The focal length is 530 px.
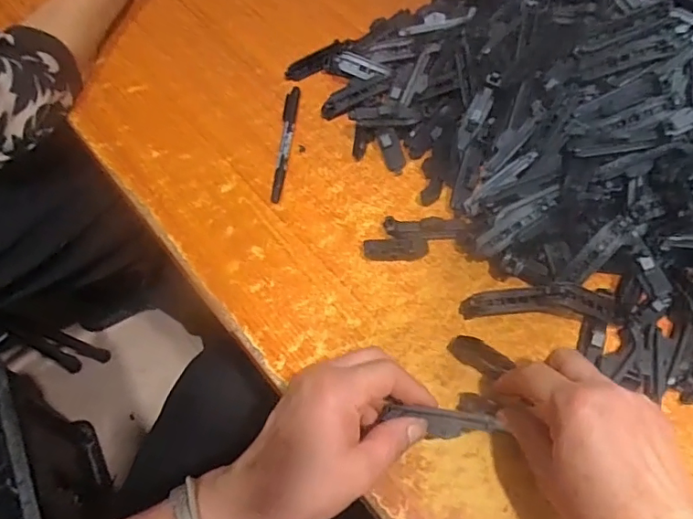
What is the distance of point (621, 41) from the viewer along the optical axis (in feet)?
1.452

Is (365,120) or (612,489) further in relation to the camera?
(365,120)

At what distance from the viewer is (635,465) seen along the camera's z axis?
10.63 inches

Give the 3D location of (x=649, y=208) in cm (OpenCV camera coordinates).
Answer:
(23.8, -4.0, 41.5)

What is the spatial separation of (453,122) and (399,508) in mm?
337

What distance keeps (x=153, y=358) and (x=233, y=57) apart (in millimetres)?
664

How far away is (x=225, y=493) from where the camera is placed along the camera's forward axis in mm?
290

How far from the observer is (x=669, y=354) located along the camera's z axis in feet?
1.281

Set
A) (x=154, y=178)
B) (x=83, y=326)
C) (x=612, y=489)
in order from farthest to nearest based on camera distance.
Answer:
(x=83, y=326) > (x=154, y=178) > (x=612, y=489)

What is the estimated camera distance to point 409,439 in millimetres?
328

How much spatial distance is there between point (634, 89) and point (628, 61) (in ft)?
0.081

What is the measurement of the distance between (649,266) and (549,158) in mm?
117

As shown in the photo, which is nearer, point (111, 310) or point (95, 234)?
point (95, 234)

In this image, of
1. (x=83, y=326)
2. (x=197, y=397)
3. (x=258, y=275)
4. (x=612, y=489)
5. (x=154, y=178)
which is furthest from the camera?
(x=83, y=326)

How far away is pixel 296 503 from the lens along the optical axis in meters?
0.287

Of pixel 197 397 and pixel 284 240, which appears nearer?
pixel 284 240

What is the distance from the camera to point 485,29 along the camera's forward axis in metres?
0.492

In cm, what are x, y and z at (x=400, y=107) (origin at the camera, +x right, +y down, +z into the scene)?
(5.1, -14.3, 49.6)

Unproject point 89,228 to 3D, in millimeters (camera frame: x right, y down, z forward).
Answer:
(-304, -36, 623)

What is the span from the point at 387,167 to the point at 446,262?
0.366 ft

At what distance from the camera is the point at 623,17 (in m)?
0.448

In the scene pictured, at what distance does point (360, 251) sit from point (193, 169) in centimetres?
17.4

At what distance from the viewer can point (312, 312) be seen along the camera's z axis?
413mm
